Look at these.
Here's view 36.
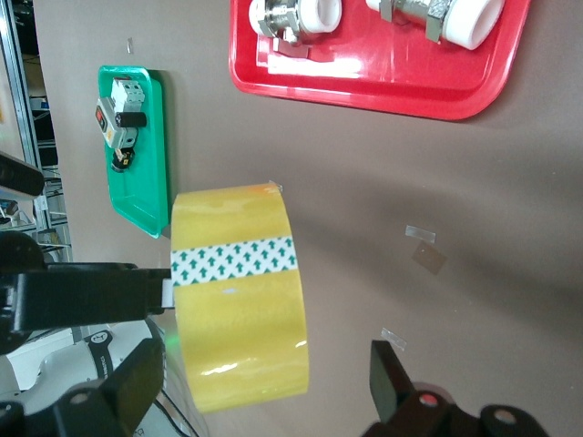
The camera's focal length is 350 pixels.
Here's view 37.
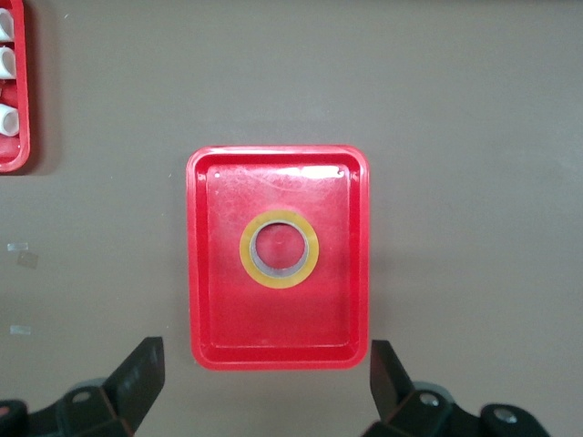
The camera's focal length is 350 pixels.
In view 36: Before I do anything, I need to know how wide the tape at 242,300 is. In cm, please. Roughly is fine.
It measures about 7 cm.

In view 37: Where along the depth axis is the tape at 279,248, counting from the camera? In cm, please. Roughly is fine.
About 55 cm.

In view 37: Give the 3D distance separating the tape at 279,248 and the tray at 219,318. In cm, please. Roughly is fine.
roughly 14 cm

